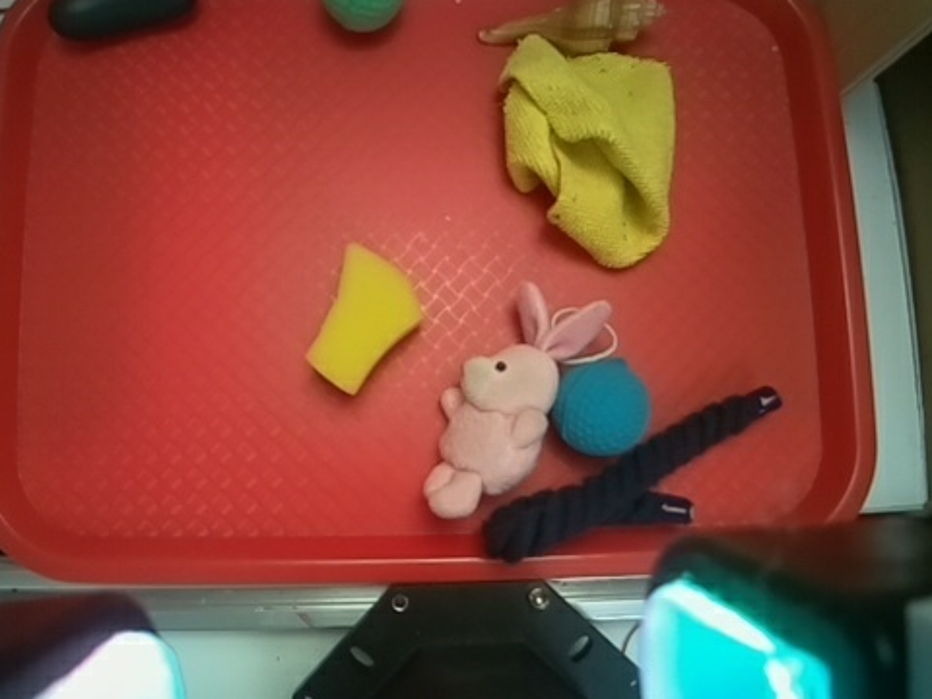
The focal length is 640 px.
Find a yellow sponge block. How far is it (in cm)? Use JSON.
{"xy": [358, 321], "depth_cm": 28.2}
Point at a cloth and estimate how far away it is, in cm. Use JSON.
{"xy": [599, 154], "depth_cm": 28.6}
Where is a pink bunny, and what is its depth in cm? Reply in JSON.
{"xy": [501, 406], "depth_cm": 27.0}
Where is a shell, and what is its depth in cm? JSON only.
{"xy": [587, 16], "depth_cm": 28.9}
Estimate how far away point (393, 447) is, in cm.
29.1
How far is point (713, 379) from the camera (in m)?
0.297
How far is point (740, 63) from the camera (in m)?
0.309
